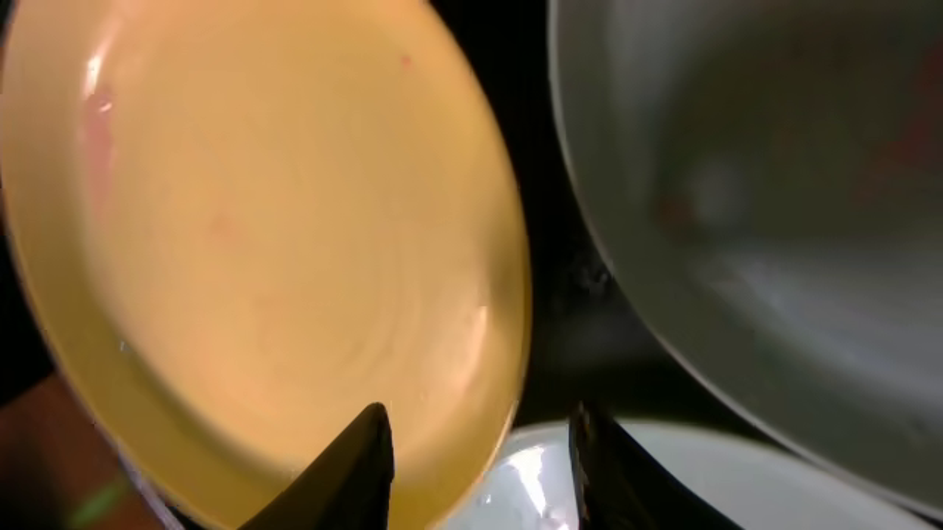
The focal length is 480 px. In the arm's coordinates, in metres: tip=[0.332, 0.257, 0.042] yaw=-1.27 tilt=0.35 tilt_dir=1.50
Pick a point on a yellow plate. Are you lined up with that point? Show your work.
Yellow plate: pixel (265, 252)
Going straight down, the gripper lands at: (518, 342)
Gap right in the image ≈ -0.082 m
Gap up in the image ≈ 0.019 m
Image right, in the arm's axes = (cos(yaw), sin(yaw)) = (cos(-1.27), sin(-1.27)) = (0.296, -0.955)
Image up, in the arm's axes = (-sin(yaw), cos(yaw)) = (0.955, 0.296)
Move = gap right · image right + gap up · image up = -0.082 · (0.296, -0.955) + 0.019 · (0.955, 0.296) = (-0.006, 0.084) m
Goal = tip + move = (0.332, 0.257) + (-0.006, 0.084) = (0.326, 0.341) m
Length of the move = √((-0.006)² + 0.084²) = 0.084 m
Lined up (within 0.02 m)? 0.084 ≥ 0.02, so no
